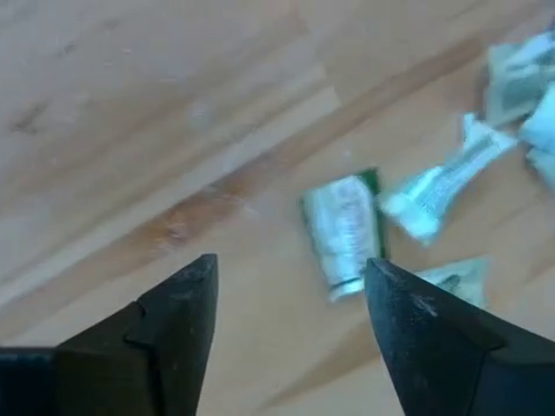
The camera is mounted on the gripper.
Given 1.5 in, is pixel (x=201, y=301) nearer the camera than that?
No
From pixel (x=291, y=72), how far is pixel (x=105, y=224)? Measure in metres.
Roughly 0.091 m
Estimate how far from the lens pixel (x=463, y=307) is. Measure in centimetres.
Roughly 7.6 cm
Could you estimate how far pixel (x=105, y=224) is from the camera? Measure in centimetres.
Roughly 13.7 cm
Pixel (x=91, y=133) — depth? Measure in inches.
Roughly 5.1 in
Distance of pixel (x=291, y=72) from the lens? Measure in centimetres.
Roughly 14.3 cm
